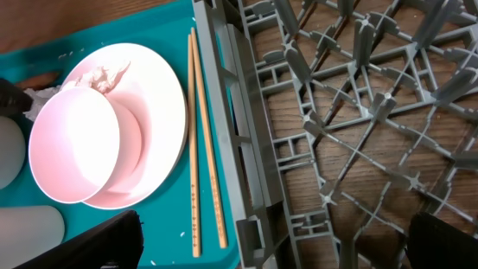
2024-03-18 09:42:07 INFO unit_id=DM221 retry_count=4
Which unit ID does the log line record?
Unit ID DM221
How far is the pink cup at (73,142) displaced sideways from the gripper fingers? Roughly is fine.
0.25 metres left.
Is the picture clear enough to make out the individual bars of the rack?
Yes, the image is clear enough that the rack's individual bars can be made out.
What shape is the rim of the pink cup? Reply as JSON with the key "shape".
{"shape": "round"}
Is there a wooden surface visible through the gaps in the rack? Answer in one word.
Yes
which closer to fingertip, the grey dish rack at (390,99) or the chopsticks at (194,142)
The grey dish rack.
